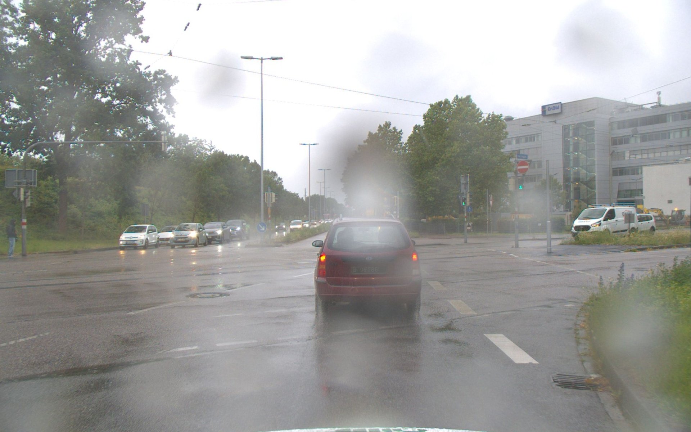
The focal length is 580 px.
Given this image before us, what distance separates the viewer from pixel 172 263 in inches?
806

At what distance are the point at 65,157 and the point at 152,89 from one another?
28.3ft

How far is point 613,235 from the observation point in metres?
31.6

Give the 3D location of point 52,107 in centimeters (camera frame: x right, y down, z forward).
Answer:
(-2095, -706, 4082)

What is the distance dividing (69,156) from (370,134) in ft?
137

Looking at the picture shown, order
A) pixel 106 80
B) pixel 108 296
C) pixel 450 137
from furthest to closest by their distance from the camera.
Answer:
pixel 450 137
pixel 106 80
pixel 108 296

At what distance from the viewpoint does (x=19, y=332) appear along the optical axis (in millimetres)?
8075

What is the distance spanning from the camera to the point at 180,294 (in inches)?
462

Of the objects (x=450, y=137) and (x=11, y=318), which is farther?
(x=450, y=137)

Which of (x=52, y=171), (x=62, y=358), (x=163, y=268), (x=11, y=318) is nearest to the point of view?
(x=62, y=358)

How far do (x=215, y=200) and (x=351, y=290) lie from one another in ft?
210

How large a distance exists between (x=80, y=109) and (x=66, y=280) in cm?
3098

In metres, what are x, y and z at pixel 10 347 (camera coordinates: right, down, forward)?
(-4.22, 1.60, 7.21)

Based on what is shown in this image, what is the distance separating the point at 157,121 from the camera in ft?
158

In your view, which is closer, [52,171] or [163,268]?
[163,268]

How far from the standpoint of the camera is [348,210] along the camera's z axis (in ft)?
27.1

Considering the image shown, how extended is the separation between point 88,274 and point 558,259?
1464 cm

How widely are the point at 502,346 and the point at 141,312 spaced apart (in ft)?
19.2

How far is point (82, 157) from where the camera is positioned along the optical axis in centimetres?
4033

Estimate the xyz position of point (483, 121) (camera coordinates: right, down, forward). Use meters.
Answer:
(15.74, -10.34, 69.31)

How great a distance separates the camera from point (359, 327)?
8.19 metres

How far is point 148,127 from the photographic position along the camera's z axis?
48084 mm

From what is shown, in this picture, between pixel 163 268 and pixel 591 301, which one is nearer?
pixel 591 301
